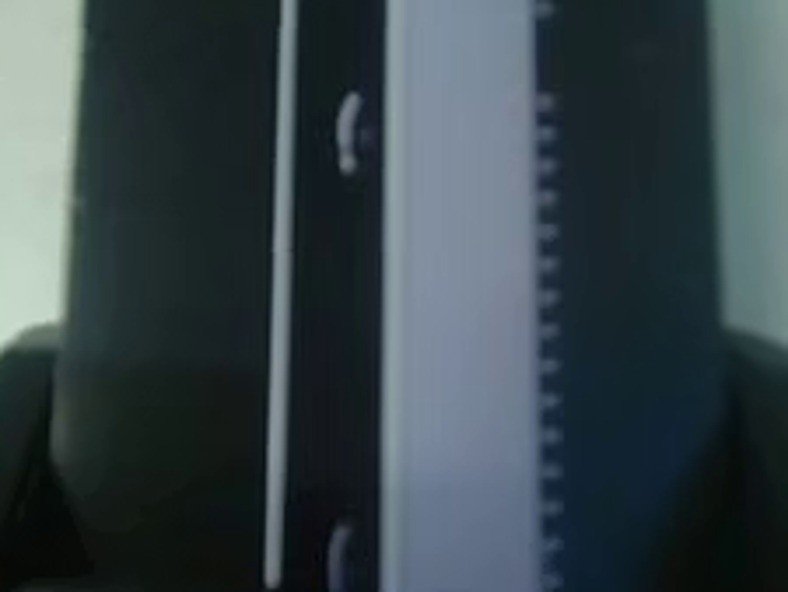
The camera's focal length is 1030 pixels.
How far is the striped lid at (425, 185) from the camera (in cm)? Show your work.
True span ≈ 2.4 cm
Endpoints: (276, 183), (563, 187)
Span in pixels = √((563 - 276)² + (187 - 183)²) = 287 px
Depth = focal length × true span / span in pixels = 1030 × 2.4 / 287 = 8.6 cm
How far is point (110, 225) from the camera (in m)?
0.087
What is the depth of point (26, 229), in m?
0.137
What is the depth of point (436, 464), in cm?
8.3
